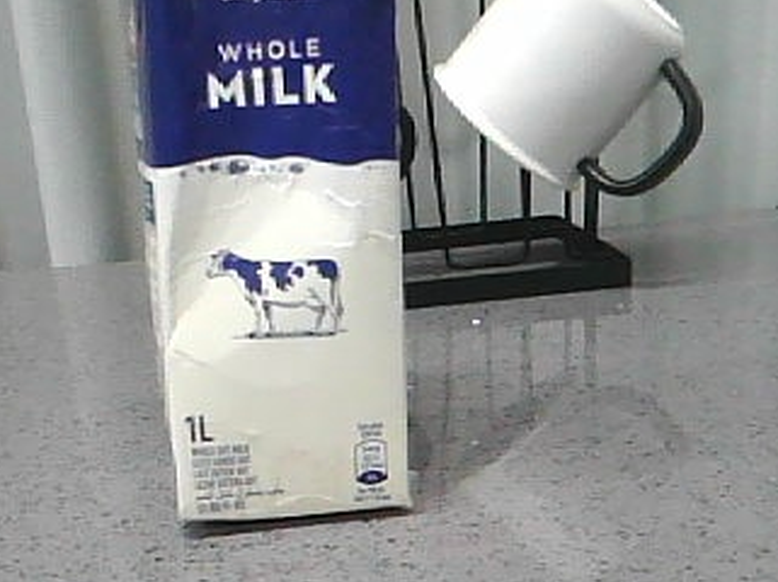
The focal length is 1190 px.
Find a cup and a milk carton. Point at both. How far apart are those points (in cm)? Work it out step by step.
Cup: at (575, 44), depth: about 53.7 cm
Milk carton: at (262, 10), depth: about 32.1 cm
Difference across the image: about 14.2 cm
Depth difference = 53.7 - 32.1 = 21.6 cm
Distance = sqrt(difference across the image^2 + depth difference^2) = sqrt(14.2^2 + 21.6^2) = 25.8 cm
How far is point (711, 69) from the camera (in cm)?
75.7
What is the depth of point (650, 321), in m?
0.552
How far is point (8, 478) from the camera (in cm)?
42.8
